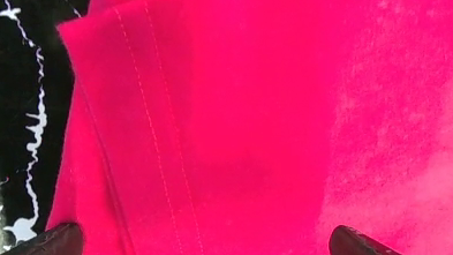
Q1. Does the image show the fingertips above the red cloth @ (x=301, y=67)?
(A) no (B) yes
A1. A

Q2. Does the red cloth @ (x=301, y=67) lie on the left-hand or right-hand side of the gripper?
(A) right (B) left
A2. A

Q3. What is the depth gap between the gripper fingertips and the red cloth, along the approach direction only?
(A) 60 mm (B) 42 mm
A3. B

